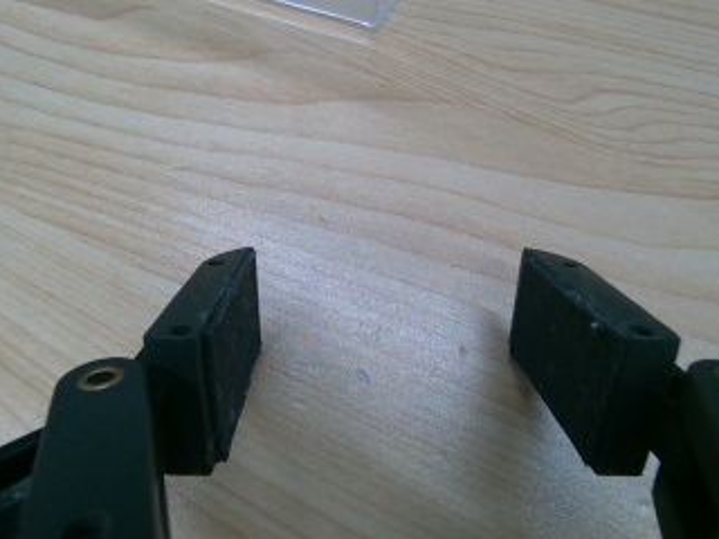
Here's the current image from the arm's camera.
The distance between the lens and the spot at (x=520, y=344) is 0.10 metres.
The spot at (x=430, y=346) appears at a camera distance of 0.11 metres.
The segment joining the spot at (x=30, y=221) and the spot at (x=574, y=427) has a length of 0.14 metres.
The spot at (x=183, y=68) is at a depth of 0.15 metres.
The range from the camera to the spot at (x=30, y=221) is 0.13 metres.
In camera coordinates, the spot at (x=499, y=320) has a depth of 0.12 metres.
